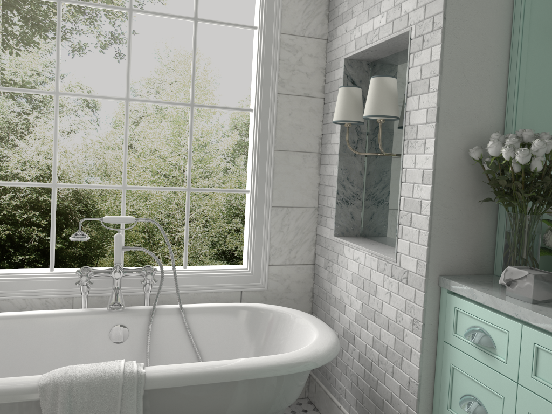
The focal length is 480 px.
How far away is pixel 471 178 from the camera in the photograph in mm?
2113

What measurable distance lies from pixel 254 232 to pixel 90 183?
526 centimetres

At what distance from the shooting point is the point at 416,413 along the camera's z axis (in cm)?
210

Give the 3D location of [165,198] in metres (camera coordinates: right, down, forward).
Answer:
(-1.83, 0.19, 7.90)

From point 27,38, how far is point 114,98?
541 centimetres

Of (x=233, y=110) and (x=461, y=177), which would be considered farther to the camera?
(x=233, y=110)

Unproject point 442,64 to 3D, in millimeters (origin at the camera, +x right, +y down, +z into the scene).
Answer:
(706, -520, 2028)

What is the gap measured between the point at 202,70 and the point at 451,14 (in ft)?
20.9

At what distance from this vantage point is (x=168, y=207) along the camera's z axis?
792cm

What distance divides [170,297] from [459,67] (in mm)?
2070

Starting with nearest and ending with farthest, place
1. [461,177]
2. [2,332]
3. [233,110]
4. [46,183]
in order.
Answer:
[461,177]
[2,332]
[46,183]
[233,110]

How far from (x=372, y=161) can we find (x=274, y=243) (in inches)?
32.5

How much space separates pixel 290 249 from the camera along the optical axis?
10.4 feet

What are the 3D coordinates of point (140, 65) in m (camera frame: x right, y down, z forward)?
(-2.17, -1.94, 7.64)

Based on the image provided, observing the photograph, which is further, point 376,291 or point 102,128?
point 102,128

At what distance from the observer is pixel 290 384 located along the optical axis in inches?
84.3

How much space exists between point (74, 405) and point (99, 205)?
6249 mm

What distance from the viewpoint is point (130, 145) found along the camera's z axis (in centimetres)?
768

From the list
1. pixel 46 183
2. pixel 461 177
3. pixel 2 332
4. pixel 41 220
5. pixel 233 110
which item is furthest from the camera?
pixel 41 220

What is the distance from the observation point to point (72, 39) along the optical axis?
731 centimetres

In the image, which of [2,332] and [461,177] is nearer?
[461,177]

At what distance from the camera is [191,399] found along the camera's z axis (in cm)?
195

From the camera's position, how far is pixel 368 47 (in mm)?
2614
